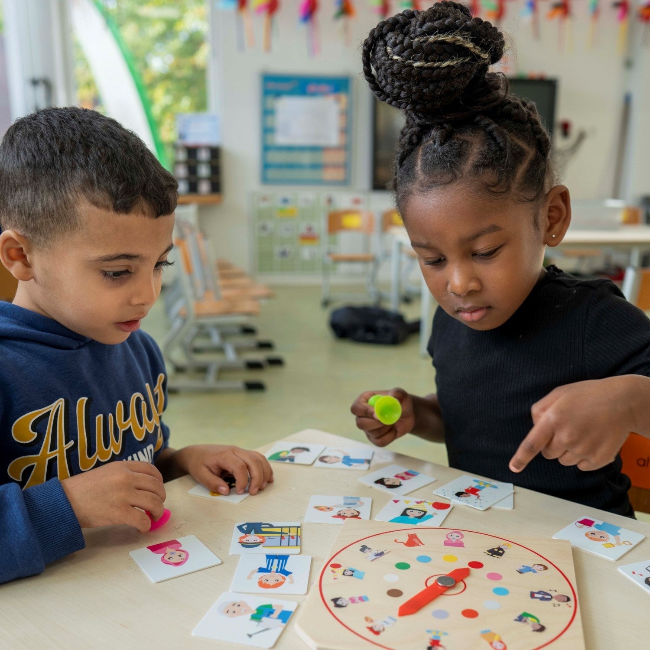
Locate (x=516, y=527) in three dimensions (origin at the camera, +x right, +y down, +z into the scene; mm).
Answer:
(214, 225, 728)

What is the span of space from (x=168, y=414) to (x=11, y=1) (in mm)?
3446

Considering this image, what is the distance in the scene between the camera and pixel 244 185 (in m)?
6.31

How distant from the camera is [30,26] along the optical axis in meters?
4.62

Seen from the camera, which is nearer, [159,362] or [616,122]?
[159,362]

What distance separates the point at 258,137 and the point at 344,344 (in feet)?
9.37

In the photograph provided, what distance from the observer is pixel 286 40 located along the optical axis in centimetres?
606

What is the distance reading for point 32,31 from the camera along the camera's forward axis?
4.63 m

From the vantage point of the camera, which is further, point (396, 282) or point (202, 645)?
point (396, 282)

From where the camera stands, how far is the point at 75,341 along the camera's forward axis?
840 millimetres

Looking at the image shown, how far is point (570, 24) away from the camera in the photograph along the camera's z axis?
6.35m

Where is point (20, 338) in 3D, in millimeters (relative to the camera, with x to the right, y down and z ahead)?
(-366, 16, 787)

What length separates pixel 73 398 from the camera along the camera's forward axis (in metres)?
0.82

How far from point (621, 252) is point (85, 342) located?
6301 millimetres

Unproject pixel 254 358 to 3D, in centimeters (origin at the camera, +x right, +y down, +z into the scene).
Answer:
(-40, 19, 371)

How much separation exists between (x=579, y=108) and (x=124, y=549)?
22.6 ft

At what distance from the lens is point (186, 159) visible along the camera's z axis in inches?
233

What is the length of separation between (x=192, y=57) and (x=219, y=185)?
1329 millimetres

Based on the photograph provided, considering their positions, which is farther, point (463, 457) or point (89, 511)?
point (463, 457)

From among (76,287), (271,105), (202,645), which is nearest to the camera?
(202,645)

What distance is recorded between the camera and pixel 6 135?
80 centimetres

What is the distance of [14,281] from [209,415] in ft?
5.53

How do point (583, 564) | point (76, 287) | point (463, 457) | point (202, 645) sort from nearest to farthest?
point (202, 645) → point (583, 564) → point (76, 287) → point (463, 457)
